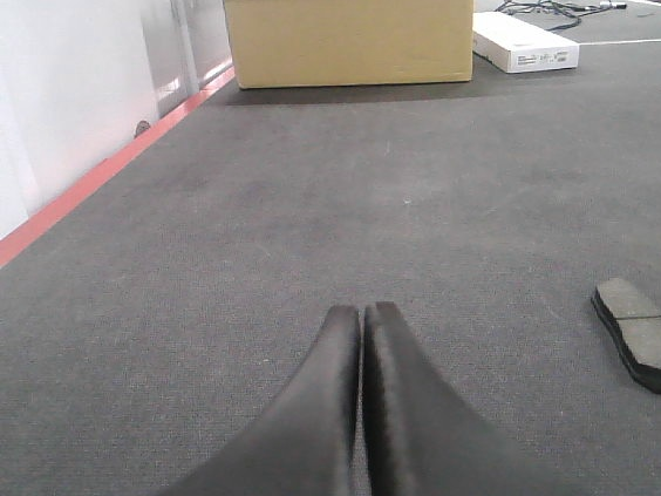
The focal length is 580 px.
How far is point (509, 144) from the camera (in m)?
0.76
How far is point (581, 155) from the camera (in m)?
0.70
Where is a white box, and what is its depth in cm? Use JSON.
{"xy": [513, 45], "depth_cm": 116.7}
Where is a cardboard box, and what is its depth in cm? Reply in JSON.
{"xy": [368, 12], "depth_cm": 106.4}
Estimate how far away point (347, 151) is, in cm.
77.1
